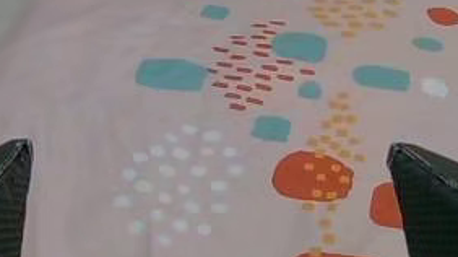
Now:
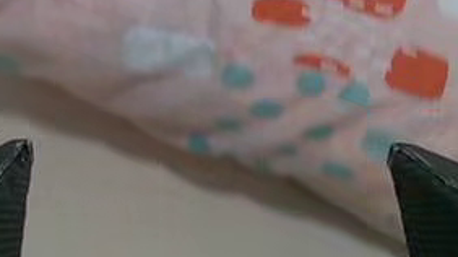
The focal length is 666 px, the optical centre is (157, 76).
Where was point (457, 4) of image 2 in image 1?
out of view
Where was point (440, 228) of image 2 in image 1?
on the gripper
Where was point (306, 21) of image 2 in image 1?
out of view
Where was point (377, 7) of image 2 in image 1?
out of view
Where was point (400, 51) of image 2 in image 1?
out of view
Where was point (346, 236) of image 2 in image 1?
out of view
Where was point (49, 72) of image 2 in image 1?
out of view
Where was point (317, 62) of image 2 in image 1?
out of view
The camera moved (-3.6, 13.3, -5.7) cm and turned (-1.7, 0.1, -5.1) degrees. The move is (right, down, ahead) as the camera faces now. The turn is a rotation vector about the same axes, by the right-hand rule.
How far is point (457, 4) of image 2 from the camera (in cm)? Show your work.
Same point in image 1: out of view, so can't triangulate
Depth ~ 32.6 cm
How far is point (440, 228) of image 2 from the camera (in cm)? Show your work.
Same point in image 1: it moves with the camera, so can't triangulate
Depth ~ 9.3 cm
